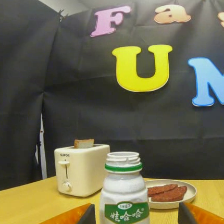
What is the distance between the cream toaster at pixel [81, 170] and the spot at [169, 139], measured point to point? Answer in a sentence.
Going straight from the cream toaster at pixel [81, 170] to the spot at [169, 139] covers 48.0 cm.

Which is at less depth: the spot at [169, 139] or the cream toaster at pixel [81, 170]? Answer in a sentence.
Between the spot at [169, 139] and the cream toaster at pixel [81, 170], the one that comes first in depth is the cream toaster at pixel [81, 170].

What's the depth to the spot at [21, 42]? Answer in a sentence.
Measured from the camera, the spot at [21, 42] is 91.8 cm away.

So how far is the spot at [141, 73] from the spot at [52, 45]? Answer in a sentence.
Measured point to point, the spot at [141, 73] and the spot at [52, 45] are 76.1 cm apart.

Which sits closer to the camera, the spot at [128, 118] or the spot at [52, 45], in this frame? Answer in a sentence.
The nearer to the camera, of the spot at [128, 118] and the spot at [52, 45], is the spot at [128, 118].

